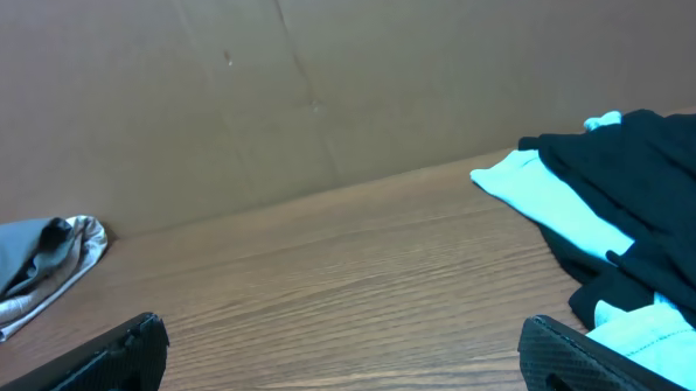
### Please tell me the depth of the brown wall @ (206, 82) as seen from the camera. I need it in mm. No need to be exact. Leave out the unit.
589

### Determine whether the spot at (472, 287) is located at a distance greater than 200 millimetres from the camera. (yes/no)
yes

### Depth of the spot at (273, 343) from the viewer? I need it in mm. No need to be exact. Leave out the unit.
364

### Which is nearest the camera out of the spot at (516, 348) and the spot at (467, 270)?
spot at (516, 348)

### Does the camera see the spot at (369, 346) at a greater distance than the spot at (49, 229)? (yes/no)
no

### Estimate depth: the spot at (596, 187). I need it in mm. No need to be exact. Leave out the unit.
415

